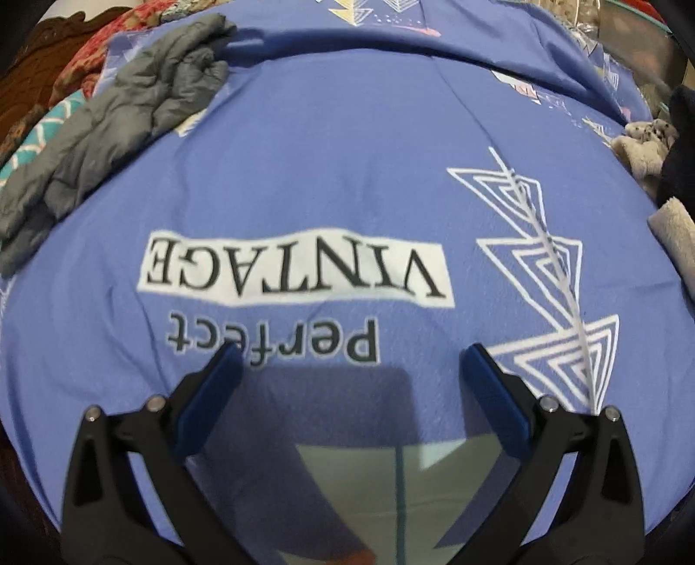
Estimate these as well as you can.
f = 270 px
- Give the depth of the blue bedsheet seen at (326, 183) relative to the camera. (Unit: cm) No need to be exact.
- Around 15 cm.
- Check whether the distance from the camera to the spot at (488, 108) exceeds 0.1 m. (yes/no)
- Yes.
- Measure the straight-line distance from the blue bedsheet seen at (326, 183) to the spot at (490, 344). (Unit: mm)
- It's about 125 mm.
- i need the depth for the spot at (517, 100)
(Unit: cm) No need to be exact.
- Roughly 25 cm.
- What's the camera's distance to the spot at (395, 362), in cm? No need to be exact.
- About 10 cm from the camera.
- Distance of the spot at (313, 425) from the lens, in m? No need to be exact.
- That's 0.09 m.
